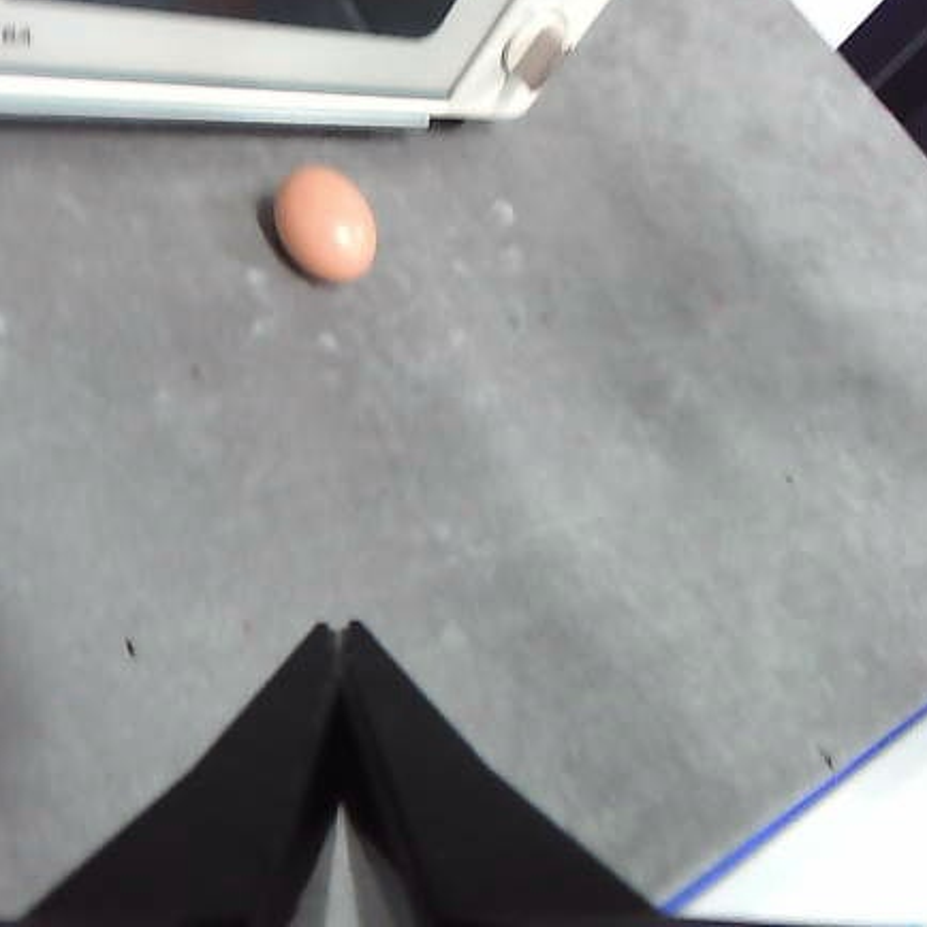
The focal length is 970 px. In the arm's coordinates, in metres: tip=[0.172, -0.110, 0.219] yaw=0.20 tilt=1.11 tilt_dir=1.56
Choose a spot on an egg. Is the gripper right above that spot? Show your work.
Egg: pixel (325, 223)
Going straight down, the gripper lands: below the picture
Error right in the picture ≈ 0.059 m
Error up in the picture ≈ 0.300 m
Picture right, in the arm's axes = (cos(yaw), sin(yaw)) = (cos(0.20), sin(0.20)) = (0.980, 0.199)
Picture up, in the arm's axes = (-sin(yaw), cos(yaw)) = (-0.199, 0.980)
Move = error right * picture right + error up * picture up = 0.059 * (0.980, 0.199) + 0.300 * (-0.199, 0.980) = (-0.002, 0.306) m
Goal = tip + move = (0.172, -0.110) + (-0.002, 0.306) = (0.170, 0.196) m
Length of the move = sqrt((-0.002)^2 + 0.306^2) = 0.306 m
Lined up (within 0.02 m)? 0.306 >= 0.02, so no
